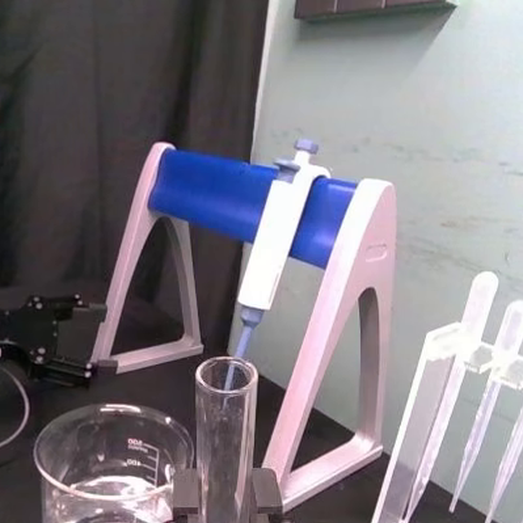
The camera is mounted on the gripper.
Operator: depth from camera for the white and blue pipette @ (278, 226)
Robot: It's about 408mm away.
